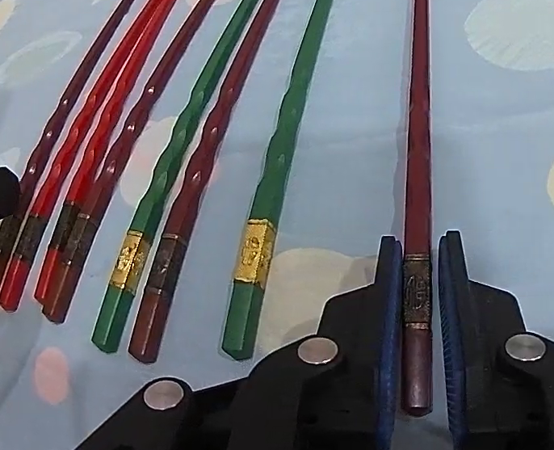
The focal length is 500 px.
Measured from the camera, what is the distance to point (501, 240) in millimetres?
121

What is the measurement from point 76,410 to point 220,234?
0.254 ft

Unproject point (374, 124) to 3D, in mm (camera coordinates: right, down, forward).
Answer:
(31, -32, 154)

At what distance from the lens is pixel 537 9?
0.497ft

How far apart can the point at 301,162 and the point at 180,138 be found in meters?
0.05

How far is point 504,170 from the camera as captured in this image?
12.9 cm

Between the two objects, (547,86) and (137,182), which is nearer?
(547,86)

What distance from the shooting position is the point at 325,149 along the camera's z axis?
0.16 m

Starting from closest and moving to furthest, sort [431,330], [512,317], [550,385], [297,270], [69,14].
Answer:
[550,385]
[512,317]
[431,330]
[297,270]
[69,14]

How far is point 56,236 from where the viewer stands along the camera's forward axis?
17.8 centimetres

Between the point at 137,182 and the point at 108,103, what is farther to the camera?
the point at 108,103

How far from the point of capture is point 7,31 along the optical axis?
30.9 cm

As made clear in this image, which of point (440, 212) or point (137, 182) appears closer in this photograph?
point (440, 212)

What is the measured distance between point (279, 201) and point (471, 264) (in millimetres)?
59

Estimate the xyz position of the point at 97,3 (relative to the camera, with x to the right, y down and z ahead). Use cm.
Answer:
(-11.7, -12.4, 27.1)

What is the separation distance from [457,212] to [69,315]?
13.2 centimetres

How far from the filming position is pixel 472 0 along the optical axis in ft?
0.54

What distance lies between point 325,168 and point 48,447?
13.4 centimetres

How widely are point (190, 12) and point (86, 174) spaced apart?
95mm

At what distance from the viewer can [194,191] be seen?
16.5cm

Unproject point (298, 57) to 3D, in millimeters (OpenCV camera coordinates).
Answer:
(7, -62, 180)

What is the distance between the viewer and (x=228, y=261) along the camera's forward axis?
0.15 metres

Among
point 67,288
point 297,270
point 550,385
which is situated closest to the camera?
point 550,385
